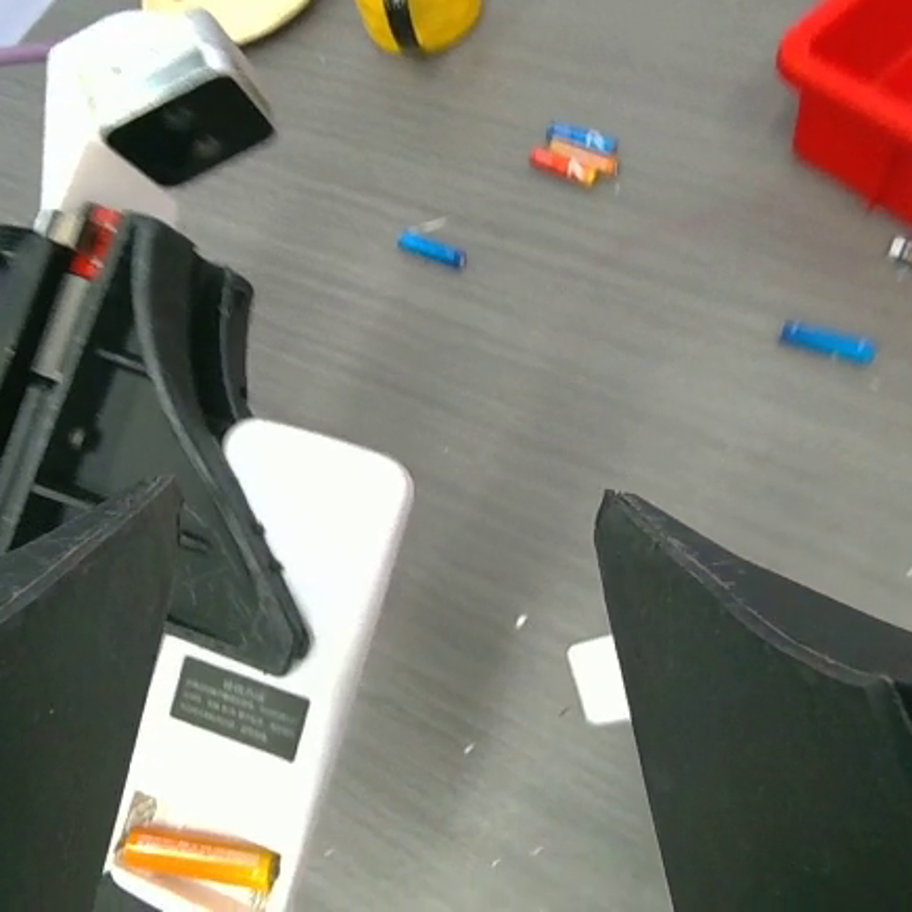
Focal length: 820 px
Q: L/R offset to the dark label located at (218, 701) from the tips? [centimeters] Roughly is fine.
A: 4 centimeters to the left
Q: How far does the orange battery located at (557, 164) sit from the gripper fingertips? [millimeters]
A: 383 millimeters
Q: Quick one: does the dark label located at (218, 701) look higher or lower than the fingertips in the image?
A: lower
